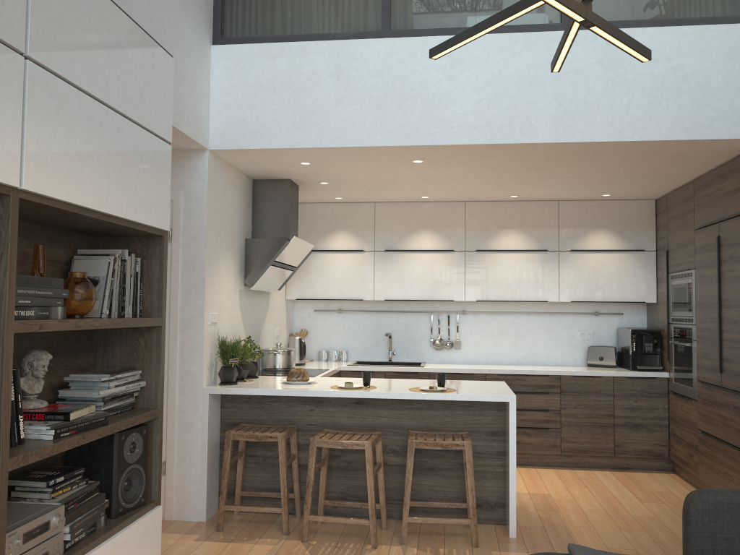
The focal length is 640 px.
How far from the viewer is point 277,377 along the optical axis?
478cm

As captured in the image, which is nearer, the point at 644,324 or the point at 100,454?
the point at 100,454

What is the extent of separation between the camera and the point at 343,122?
4.11m

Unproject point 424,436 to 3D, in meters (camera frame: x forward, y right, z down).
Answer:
(3.92, 0.33, 0.97)

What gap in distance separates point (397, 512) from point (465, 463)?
568 mm

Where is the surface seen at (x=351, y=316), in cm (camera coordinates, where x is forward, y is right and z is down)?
(646, -19, 39)

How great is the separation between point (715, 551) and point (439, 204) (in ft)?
13.3

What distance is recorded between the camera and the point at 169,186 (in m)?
2.82

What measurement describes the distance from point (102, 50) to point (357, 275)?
4043 mm

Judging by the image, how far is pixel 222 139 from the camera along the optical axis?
4.20 metres

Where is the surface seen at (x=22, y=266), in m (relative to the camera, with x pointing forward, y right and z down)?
(2.36, -1.28, -0.04)

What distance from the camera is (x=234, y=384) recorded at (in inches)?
169

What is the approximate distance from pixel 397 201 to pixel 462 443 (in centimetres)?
296

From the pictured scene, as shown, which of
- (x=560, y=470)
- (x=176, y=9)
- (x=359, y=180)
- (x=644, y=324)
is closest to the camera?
(x=176, y=9)

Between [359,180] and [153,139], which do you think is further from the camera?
[359,180]

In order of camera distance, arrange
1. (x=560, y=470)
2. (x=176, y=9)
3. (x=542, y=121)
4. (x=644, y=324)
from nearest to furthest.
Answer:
(x=176, y=9) < (x=542, y=121) < (x=560, y=470) < (x=644, y=324)

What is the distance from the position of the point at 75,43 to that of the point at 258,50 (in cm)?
223

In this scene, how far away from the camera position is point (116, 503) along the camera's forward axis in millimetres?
2522

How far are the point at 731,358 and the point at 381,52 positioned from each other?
10.1 feet

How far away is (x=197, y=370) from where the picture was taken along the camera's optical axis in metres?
4.14

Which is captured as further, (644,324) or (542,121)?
(644,324)

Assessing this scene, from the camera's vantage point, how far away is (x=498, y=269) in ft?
19.7

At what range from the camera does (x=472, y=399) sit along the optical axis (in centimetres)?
392
